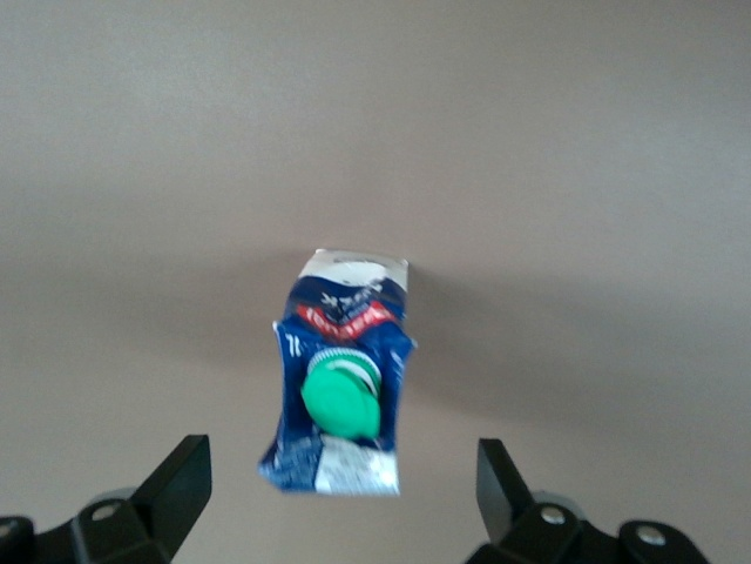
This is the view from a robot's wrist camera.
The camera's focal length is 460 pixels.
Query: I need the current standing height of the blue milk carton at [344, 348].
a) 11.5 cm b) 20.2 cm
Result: b
